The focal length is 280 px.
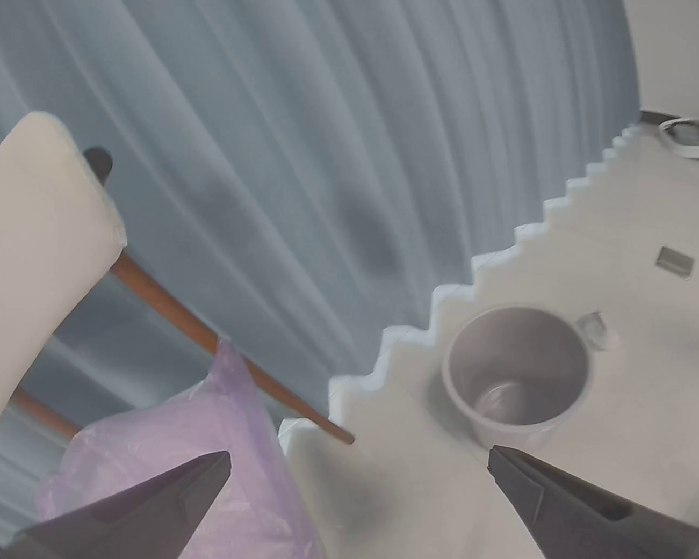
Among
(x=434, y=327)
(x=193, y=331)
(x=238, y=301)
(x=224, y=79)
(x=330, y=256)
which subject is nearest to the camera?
(x=193, y=331)

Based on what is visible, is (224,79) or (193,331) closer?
(193,331)

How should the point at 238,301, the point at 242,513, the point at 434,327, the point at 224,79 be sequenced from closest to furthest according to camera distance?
the point at 242,513 < the point at 224,79 < the point at 238,301 < the point at 434,327

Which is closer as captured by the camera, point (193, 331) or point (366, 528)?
point (193, 331)

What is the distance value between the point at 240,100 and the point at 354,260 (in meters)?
0.403

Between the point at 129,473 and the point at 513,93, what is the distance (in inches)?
42.26

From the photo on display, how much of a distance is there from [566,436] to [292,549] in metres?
0.565

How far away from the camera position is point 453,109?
61.4 centimetres

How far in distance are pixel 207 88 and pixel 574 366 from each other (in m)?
0.709

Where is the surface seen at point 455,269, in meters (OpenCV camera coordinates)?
(0.305, -0.032, 0.773)

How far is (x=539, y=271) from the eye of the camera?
74.9 centimetres

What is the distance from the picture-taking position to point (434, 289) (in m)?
0.836

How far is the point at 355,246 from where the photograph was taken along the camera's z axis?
24.79 inches

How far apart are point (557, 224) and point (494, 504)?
0.922 metres

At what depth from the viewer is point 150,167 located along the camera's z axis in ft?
1.236

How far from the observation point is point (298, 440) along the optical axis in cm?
67.0

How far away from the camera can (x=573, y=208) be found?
88.1cm

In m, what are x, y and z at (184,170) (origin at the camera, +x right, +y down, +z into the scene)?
(-0.257, -0.177, 0.390)

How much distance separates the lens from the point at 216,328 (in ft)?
1.429

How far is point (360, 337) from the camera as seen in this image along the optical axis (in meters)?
0.656

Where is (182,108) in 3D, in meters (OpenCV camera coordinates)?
(-0.230, -0.245, 0.325)

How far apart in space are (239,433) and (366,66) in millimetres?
655

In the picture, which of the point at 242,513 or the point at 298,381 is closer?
the point at 242,513
